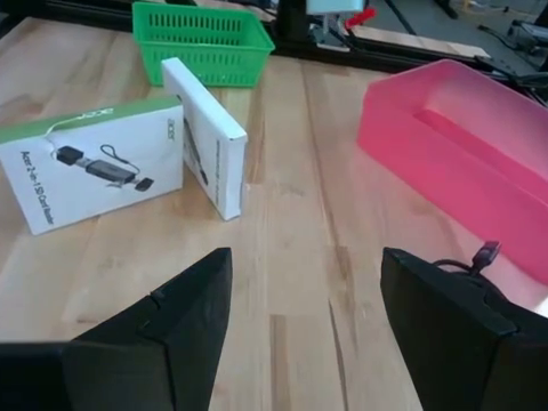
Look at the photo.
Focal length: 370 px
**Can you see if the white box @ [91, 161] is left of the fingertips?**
Yes.

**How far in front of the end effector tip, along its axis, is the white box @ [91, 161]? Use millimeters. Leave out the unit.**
145

